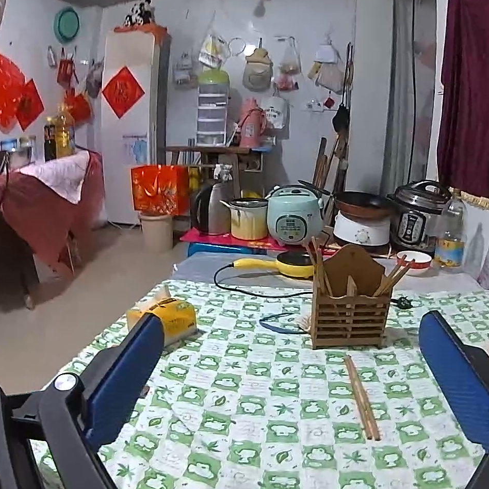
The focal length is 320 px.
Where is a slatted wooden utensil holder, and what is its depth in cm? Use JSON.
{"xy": [352, 300], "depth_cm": 57.1}
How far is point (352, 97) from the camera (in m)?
2.39
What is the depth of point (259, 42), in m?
2.41
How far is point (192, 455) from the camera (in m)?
0.31
